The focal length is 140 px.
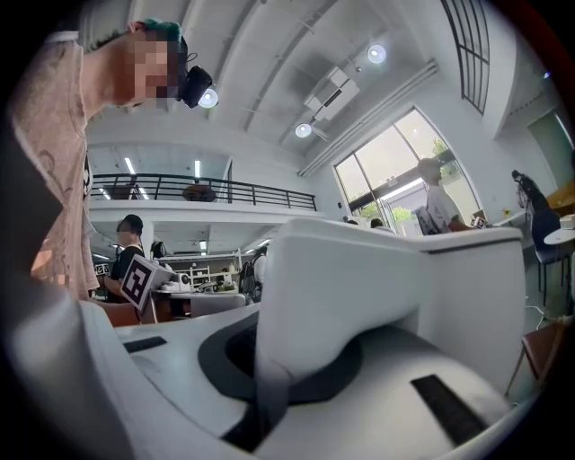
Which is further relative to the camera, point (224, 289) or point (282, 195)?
point (282, 195)

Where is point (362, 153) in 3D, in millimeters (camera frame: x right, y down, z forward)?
(2251, -2313, 3458)

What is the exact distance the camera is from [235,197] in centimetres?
336.9

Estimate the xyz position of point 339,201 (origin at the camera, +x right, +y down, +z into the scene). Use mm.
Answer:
(1535, -845, 3849)

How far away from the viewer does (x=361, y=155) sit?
11.459ft

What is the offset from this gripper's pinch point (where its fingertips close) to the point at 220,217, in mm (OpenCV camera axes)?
(-1401, -310, 2571)

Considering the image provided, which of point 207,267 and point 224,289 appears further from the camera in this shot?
point 207,267

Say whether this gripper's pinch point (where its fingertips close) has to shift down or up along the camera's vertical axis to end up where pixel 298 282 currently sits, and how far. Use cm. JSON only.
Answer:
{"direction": "up", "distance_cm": 2.3}

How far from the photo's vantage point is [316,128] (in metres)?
3.365

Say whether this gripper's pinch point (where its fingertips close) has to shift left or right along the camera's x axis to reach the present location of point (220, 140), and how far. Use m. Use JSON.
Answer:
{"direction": "left", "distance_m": 1.918}

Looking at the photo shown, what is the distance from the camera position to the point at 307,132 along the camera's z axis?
3.187m

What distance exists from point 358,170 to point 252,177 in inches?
123.80

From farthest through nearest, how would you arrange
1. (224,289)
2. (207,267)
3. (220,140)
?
(207,267) → (220,140) → (224,289)

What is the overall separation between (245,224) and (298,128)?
2.813 m

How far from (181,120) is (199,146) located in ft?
3.566

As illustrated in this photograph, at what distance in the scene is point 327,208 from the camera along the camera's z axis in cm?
414.2

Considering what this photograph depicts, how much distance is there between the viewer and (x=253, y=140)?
3821 mm

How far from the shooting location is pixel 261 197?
137.56 inches

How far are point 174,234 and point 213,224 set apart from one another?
4.941 ft

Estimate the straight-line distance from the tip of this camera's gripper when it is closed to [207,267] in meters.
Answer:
6.812

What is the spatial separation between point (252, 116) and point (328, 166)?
2805mm

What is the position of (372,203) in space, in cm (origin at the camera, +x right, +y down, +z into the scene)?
(239.0, -75.0, 343.0)

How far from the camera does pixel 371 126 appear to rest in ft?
9.166

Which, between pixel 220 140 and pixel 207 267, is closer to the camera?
pixel 220 140

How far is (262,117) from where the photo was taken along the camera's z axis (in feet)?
10.693

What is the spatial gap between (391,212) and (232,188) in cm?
416.5

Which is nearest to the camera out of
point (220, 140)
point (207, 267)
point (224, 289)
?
point (224, 289)
